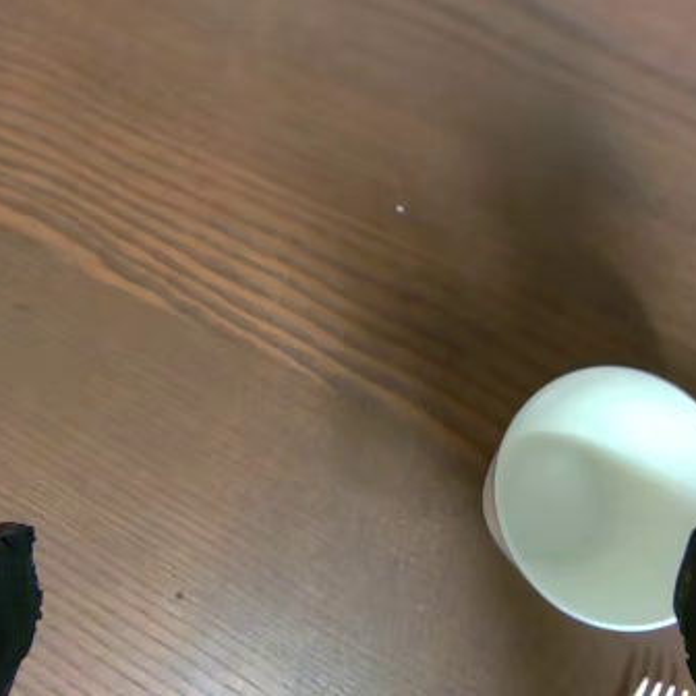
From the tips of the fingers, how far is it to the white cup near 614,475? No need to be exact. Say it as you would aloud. twenty-two centimetres
